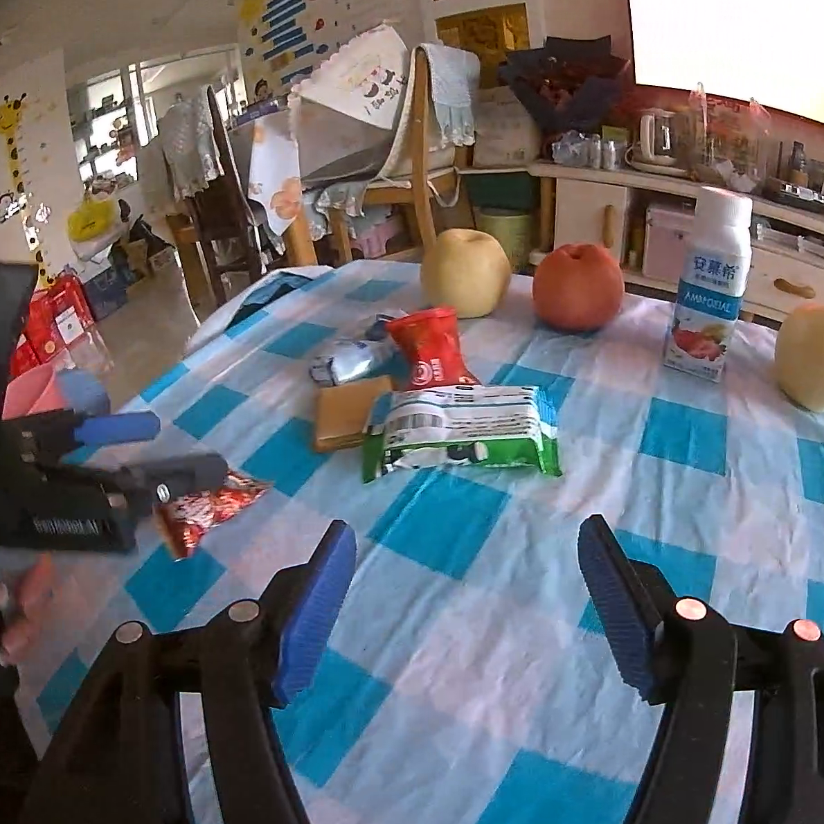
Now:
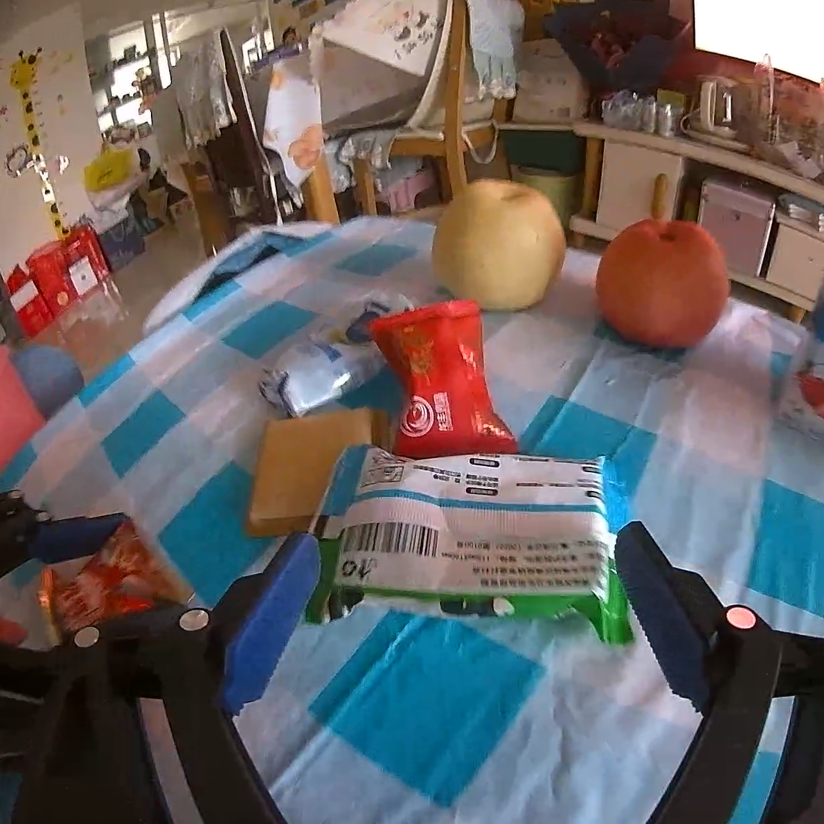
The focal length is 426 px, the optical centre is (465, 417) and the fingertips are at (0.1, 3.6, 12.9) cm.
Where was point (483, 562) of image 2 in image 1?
[468, 429]
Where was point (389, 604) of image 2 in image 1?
[416, 462]
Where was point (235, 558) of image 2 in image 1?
[307, 466]
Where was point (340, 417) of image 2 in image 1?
[369, 382]
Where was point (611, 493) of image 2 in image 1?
[542, 404]
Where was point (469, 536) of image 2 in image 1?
[458, 419]
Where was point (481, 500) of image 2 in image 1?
[464, 403]
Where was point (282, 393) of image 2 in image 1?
[330, 369]
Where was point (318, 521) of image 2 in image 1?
[367, 429]
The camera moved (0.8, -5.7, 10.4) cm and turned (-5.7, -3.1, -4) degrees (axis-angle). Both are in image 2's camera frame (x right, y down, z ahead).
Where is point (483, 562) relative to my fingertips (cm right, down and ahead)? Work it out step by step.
In image 1: (468, 429)
Lens distortion: small
Without the rotation = (468, 429) rotated by (5.7, 3.1, 4) degrees = (492, 388)
Disparity in y = 388 - 562 = -174 px
Pixels from centre = 388 - 417 = -29 px
Depth = (focal length · move down - pixels from centre · move ahead) / disparity = (426 · (-5.7) - (-29) · 10.4) / (-174) = (-2428.2 - (-301.6)) / (-174) = -2126.6 / (-174) = 12.2 cm
Right of the camera ≈ 0.5 cm
Down from the camera ≈ 4.4 cm
From the fingertips = (right, down, depth) - fingertips = (0.5, 4.4, 12.2) - (0.1, 3.6, 12.9) = (0.4, 0.8, -0.7) cm
Between the fingers? yes
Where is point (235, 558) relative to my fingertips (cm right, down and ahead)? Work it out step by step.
In image 1: (307, 466)
Lens distortion: too large to triangulate
Estimated depth ≈ 14.6 cm
Right of the camera ≈ -9.3 cm
Down from the camera ≈ 5.7 cm
From the fingertips = (right, down, depth) - fingertips = (-9.3, 5.7, 14.6) - (0.1, 3.6, 12.9) = (-9.4, 2.1, 1.7) cm
Between the fingers? no
